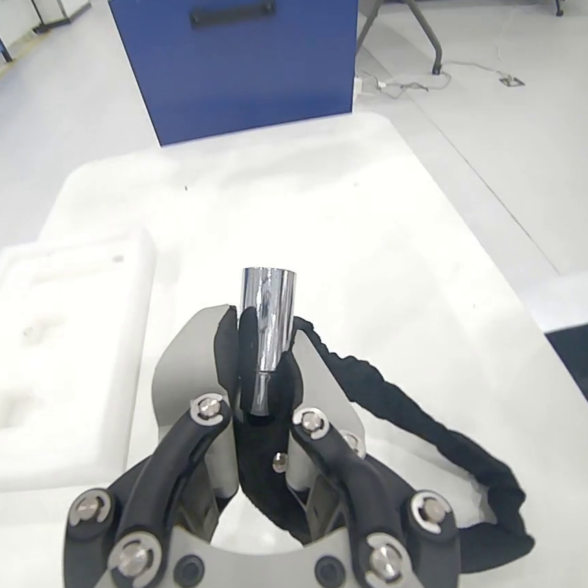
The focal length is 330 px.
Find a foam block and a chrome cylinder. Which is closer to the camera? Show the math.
Foam block: pixel (34, 388), depth ≈ 31.0 cm
Chrome cylinder: pixel (269, 289), depth ≈ 11.8 cm
Comparison: 11.8 < 31.0
Closer: chrome cylinder
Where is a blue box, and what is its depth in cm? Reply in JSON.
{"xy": [236, 50], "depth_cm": 55.2}
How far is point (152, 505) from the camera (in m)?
0.068
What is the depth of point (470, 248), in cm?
37.4
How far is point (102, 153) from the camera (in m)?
2.002
